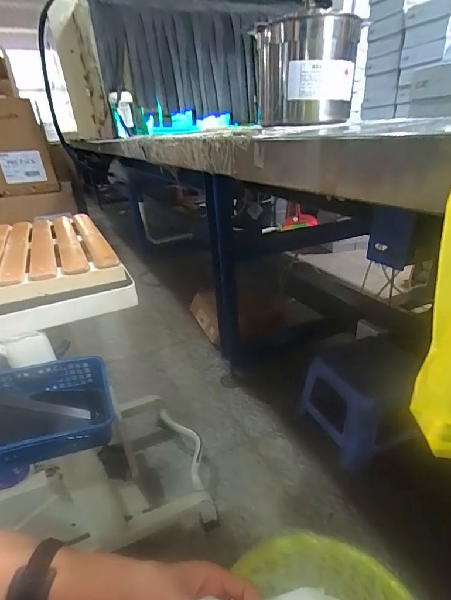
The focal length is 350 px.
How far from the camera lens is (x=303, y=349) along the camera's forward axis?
48.56 inches

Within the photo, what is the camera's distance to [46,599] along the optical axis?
275mm

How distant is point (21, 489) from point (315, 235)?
1015 millimetres

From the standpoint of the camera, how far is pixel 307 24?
0.537 m

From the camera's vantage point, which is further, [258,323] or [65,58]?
[65,58]

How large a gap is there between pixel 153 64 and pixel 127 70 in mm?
130

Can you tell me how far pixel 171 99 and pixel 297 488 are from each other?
1576 mm

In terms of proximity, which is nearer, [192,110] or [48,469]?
[48,469]

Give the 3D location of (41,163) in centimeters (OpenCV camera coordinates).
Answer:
(-105.3, -72.6, 225.4)

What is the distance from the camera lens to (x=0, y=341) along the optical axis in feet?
1.326

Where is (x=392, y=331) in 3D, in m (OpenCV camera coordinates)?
(0.499, 0.116, 1.008)

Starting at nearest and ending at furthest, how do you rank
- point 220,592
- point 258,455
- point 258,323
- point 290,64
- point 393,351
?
point 220,592 < point 290,64 < point 258,455 < point 393,351 < point 258,323

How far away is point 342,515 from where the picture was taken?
67.9 centimetres

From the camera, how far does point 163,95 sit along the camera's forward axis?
1.612 m

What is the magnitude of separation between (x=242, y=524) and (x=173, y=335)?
922 millimetres

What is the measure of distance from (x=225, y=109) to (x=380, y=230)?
1240mm

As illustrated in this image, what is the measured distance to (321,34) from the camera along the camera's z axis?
55.7cm

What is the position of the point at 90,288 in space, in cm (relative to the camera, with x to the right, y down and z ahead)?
(-15.9, -0.3, 43.1)

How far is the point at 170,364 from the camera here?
1319mm

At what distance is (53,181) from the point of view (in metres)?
2.283

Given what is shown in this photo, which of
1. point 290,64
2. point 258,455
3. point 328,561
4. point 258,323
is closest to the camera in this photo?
point 328,561

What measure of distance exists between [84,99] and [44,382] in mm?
1748

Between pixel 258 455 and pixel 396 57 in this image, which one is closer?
pixel 258 455
